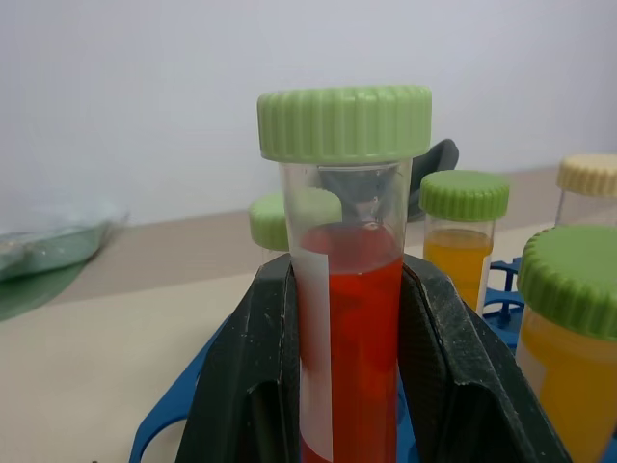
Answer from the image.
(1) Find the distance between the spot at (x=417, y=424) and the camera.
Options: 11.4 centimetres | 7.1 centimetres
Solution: 7.1 centimetres
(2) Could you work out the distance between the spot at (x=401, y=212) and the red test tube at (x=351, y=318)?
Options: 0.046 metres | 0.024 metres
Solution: 0.024 metres
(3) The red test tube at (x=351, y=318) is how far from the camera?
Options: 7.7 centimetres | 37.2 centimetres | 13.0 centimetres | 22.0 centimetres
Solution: 7.7 centimetres
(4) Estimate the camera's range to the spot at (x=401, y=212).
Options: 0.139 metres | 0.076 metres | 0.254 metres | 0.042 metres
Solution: 0.076 metres
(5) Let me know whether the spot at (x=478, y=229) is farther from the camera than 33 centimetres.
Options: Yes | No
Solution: No
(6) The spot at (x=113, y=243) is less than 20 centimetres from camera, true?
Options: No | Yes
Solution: No
